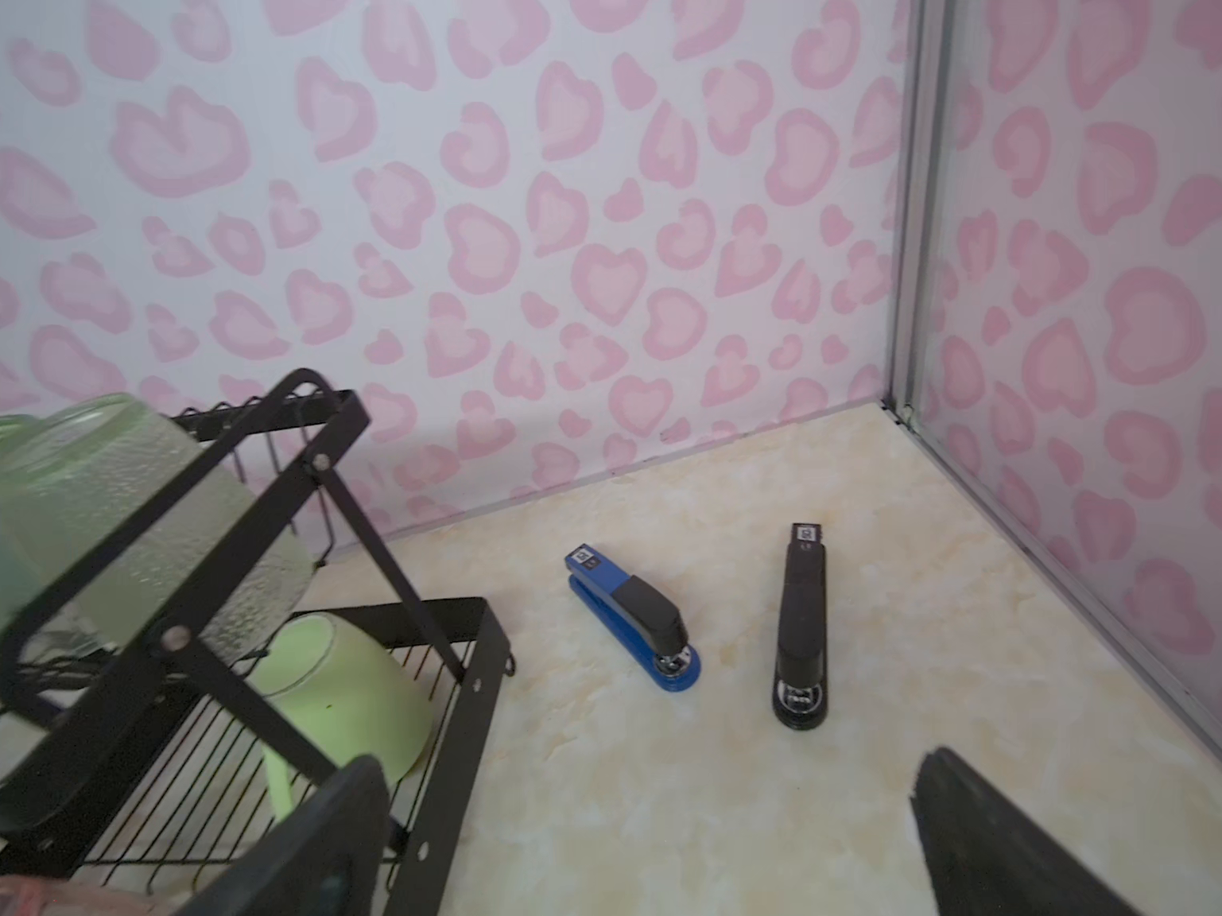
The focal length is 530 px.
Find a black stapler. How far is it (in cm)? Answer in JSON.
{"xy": [800, 629], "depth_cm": 34.1}
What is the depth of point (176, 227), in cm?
44.7
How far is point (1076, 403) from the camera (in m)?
0.411
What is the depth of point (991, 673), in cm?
35.7
